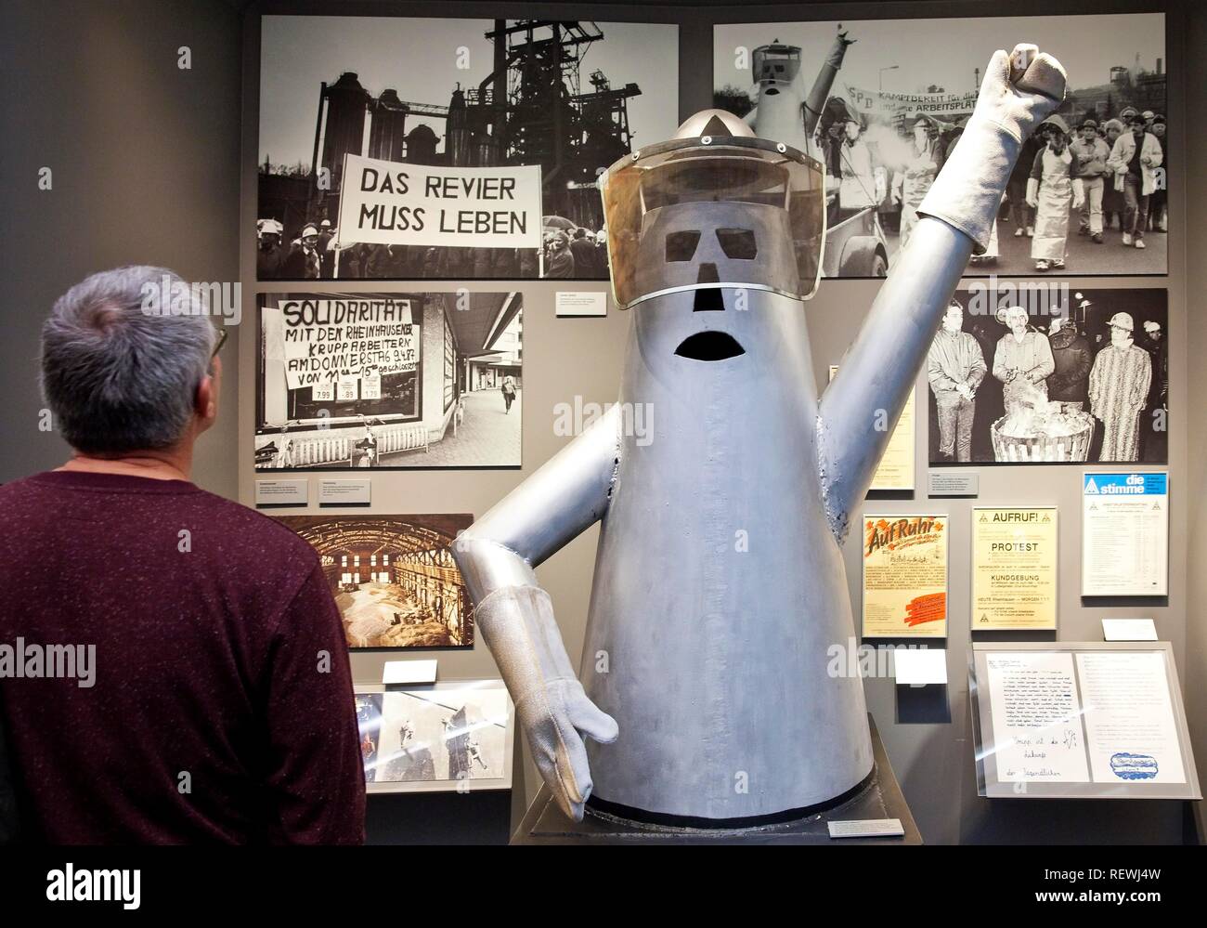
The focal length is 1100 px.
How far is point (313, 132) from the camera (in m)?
2.144
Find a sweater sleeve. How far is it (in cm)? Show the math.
Location: (314, 725)
Endpoints: (314, 566), (318, 843)
Size in the image = √((318 - 314)² + (843 - 566)²) = 277 px
Physical size ≈ 35.7 cm
Depth = focal length · physical size / size in the image = 1100 · 35.7 / 277 = 141.8 cm
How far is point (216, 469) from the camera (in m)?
2.170
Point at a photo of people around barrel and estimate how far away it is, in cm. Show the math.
Location: (1050, 376)
Endpoints: (929, 385), (1169, 371)
Size in the image = √((1169 - 929)² + (385 - 371)²) = 240 px
Physical size ≈ 49.6 cm
Depth = focal length · physical size / size in the image = 1100 · 49.6 / 240 = 227.3 cm
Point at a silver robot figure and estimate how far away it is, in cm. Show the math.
Location: (724, 480)
Endpoints: (610, 806), (1002, 51)
Size in the image = √((1002 - 610)² + (806 - 51)²) = 851 px
Physical size ≈ 149.5 cm
Depth = focal length · physical size / size in the image = 1100 · 149.5 / 851 = 193.2 cm
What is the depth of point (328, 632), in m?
1.420
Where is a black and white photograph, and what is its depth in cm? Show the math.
Location: (927, 111)
Endpoints: (713, 83), (1177, 180)
Size in the image = √((1177 - 713)² + (180 - 83)²) = 474 px
Physical size ≈ 94.1 cm
Depth = focal length · physical size / size in the image = 1100 · 94.1 / 474 = 218.4 cm
